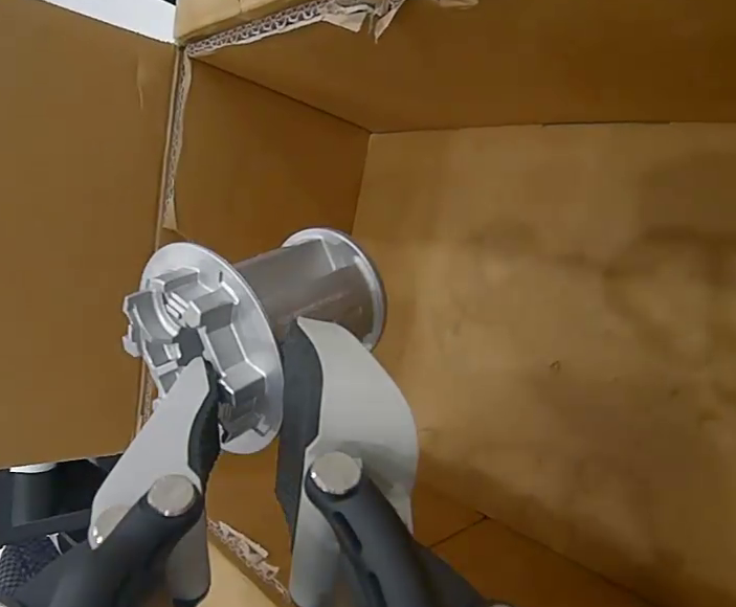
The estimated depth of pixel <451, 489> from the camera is 32 cm.
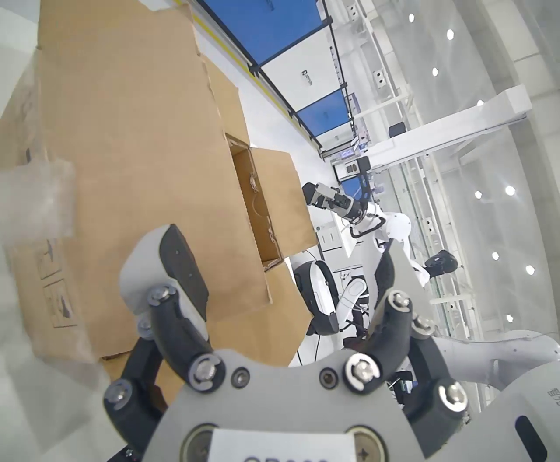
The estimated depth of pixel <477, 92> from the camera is 389 cm.
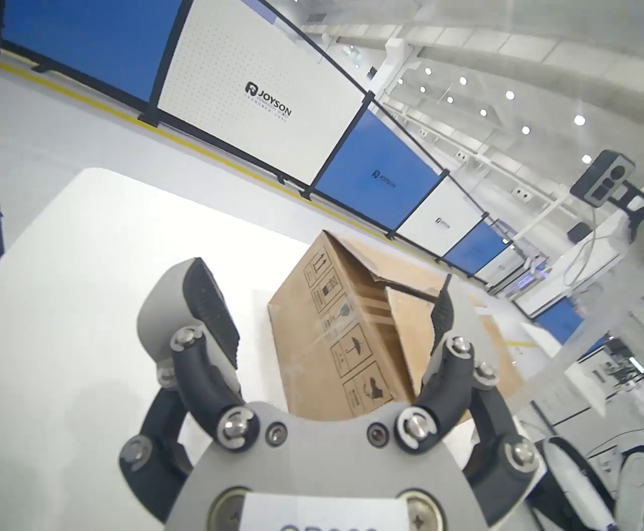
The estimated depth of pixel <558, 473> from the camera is 115 cm.
